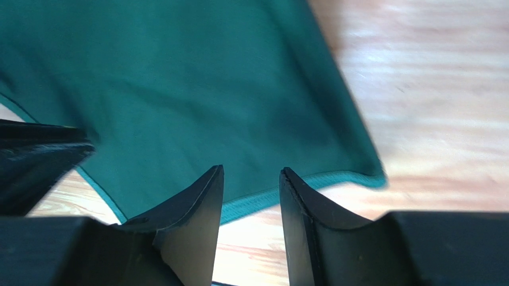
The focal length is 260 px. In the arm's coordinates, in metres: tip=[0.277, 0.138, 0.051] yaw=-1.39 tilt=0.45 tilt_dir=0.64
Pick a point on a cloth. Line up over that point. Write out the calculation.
Cloth: at (197, 84)
Going straight down, the gripper lands at: (262, 140)
Error right in the picture ≈ -0.046 m
Error up in the picture ≈ 0.040 m
Picture right, in the arm's axes = (cos(yaw), sin(yaw)) = (cos(-1.39), sin(-1.39)) = (0.180, -0.984)
Picture up, in the arm's axes = (-sin(yaw), cos(yaw)) = (0.984, 0.180)
Move = error right * picture right + error up * picture up = -0.046 * (0.180, -0.984) + 0.040 * (0.984, 0.180) = (0.031, 0.052) m
Target = tip + move = (0.277, 0.138) + (0.031, 0.052) = (0.308, 0.190) m
Distance to move = sqrt(0.031^2 + 0.052^2) = 0.061 m
Lined up already (within 0.02 m)? 0.061 >= 0.02, so no
